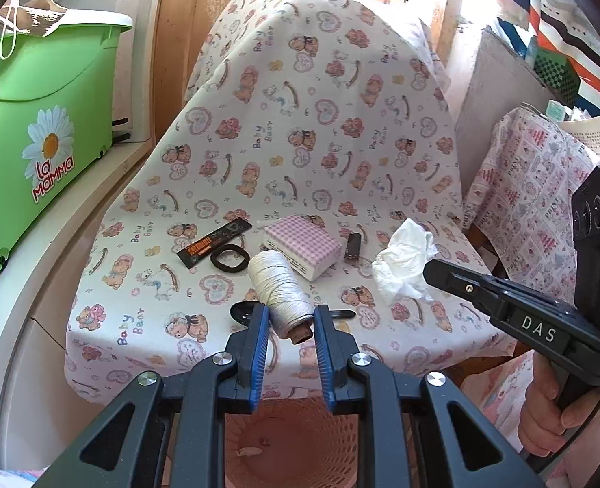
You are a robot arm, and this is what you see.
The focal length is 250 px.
In this picture, how far from the camera is the perforated pink basket at x=291, y=447 in cm?
=> 41.6 cm
In this picture, how far from the camera is the spot at x=392, y=128 in cm?
=> 32.3 cm
In this picture, how far from the camera is the spot at x=199, y=312 in cm?
=> 20.0 cm
